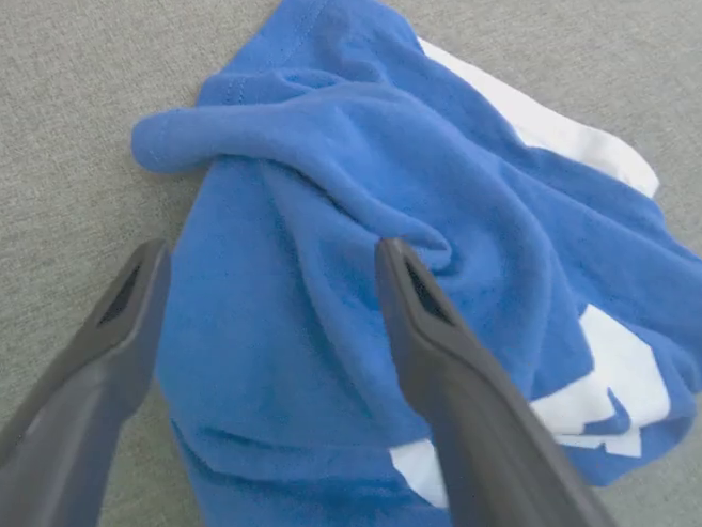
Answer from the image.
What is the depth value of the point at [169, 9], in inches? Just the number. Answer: 7.6
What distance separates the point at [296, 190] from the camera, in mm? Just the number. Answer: 157
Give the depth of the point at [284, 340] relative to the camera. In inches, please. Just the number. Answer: 6.0
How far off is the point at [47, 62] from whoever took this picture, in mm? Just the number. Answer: 168
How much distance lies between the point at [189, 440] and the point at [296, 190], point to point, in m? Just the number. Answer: 0.079
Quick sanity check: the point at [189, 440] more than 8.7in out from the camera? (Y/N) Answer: N.
